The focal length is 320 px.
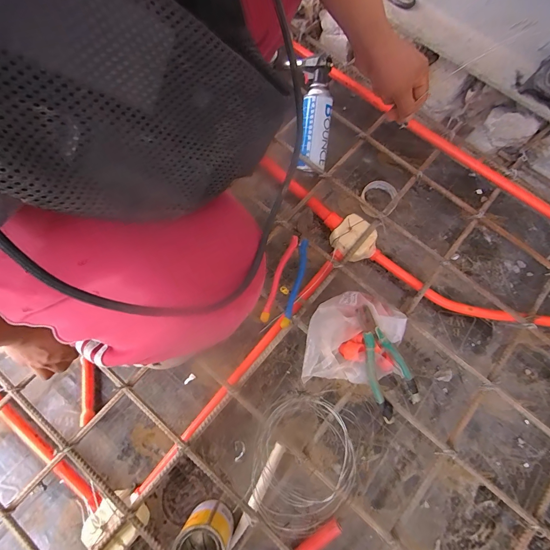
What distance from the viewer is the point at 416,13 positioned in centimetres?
67.8

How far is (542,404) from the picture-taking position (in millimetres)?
657

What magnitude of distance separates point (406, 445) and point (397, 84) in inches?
25.72

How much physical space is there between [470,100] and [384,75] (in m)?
0.421

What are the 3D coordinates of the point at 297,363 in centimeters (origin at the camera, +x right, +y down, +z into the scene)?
(4.8, 18.7, 67.5)

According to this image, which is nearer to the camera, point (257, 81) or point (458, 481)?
point (257, 81)

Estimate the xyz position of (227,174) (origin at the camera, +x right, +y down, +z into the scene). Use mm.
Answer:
(-33, -70, 221)

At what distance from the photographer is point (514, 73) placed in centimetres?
63.1

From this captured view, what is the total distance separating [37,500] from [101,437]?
0.528 ft

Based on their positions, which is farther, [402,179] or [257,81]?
[402,179]

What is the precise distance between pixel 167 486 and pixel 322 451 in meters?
0.295

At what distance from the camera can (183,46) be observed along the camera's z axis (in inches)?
6.40

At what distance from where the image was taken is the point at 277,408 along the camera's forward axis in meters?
0.583

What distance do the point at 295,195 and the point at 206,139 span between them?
0.586 m

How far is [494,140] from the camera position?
749mm

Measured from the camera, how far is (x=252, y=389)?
25.79 inches

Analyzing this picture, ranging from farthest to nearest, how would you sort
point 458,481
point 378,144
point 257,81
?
point 378,144
point 458,481
point 257,81

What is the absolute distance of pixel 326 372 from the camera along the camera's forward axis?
0.599 m

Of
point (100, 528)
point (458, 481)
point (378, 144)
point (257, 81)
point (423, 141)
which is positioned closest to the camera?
point (257, 81)

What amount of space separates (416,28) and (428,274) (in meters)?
0.542

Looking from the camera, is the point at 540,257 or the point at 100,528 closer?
the point at 100,528

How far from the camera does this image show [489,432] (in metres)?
0.630

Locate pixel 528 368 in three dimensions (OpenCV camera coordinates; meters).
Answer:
(0.544, 0.200, 0.675)
